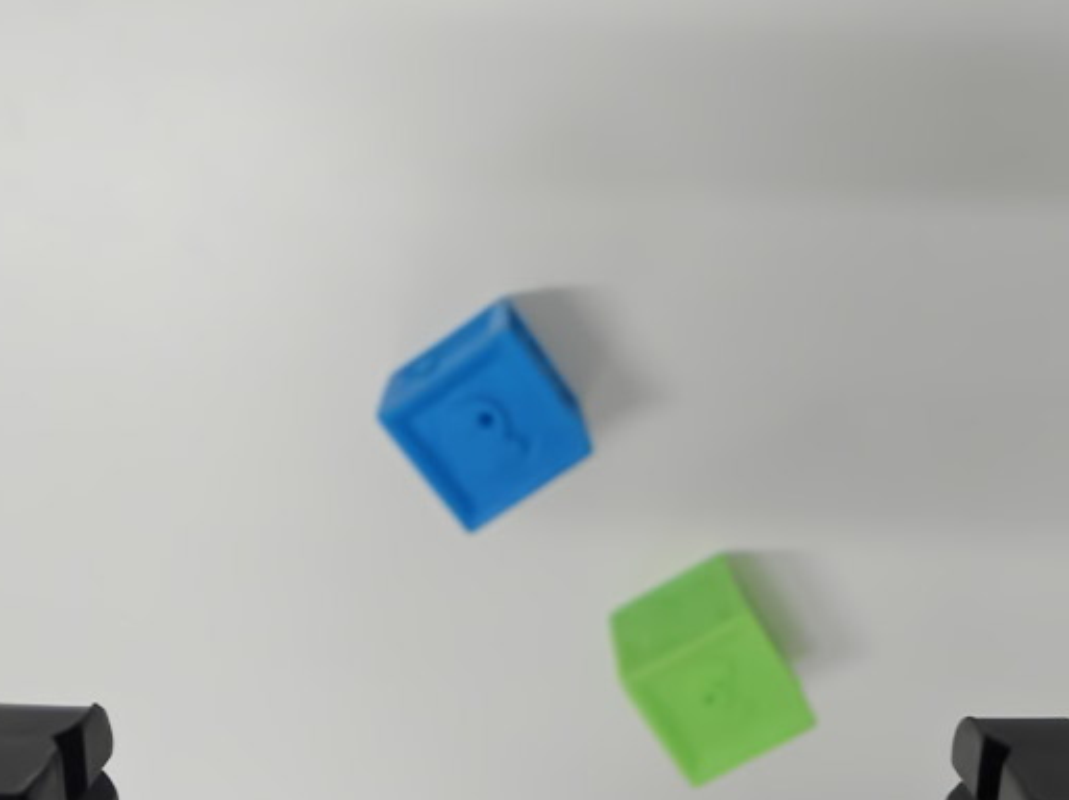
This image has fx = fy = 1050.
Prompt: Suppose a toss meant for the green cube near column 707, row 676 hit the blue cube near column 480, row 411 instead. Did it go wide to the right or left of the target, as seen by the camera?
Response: left

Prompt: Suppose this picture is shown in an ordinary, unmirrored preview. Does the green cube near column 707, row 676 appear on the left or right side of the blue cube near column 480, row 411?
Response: right

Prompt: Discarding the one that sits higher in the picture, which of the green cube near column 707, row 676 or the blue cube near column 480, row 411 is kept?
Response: the green cube

